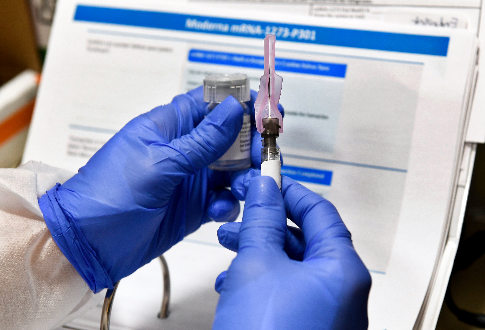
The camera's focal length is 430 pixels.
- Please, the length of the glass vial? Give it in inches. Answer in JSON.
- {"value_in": 1.8}
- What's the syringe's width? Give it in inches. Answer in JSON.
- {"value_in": 0.4}
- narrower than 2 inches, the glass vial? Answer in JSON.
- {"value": true}
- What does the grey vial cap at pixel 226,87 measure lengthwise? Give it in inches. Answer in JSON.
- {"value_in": 0.8}
